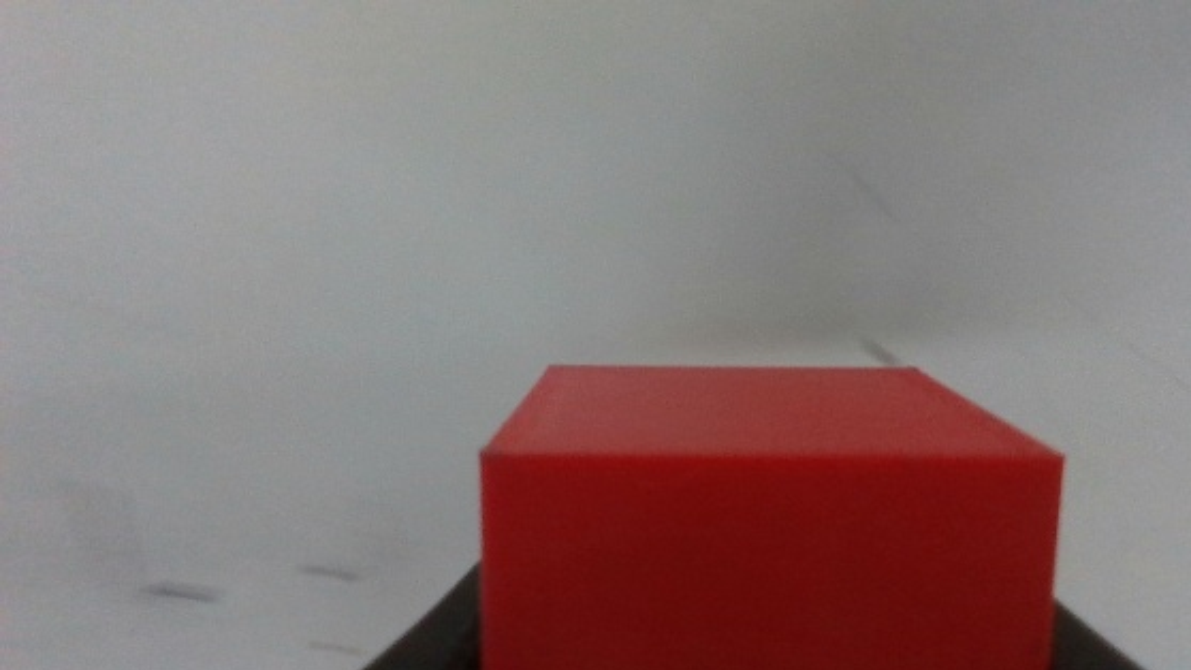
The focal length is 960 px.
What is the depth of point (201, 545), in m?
0.17
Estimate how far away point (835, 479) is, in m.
0.09
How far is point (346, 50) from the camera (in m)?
0.16
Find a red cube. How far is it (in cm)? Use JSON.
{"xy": [765, 600], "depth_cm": 8.8}
